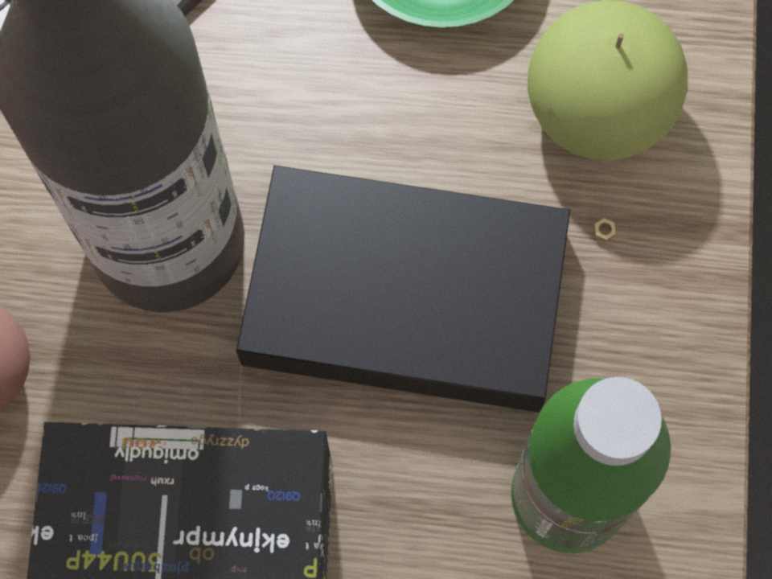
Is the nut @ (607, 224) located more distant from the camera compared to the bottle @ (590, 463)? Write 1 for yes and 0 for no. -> 1
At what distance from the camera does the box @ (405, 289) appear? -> About 67.6 centimeters.
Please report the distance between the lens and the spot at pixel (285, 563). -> About 59.0 centimeters.
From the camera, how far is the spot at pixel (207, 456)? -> About 60.4 centimeters.
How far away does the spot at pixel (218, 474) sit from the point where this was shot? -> About 60.2 centimeters.
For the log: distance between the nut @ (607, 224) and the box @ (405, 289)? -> About 11.0 centimeters.
